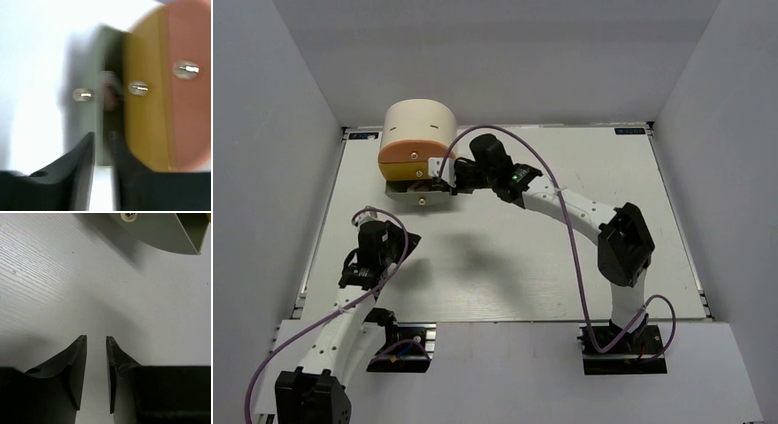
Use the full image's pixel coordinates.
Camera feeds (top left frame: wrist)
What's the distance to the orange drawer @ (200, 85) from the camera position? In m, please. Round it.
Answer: 0.20 m
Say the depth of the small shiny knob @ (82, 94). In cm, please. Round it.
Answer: 31 cm
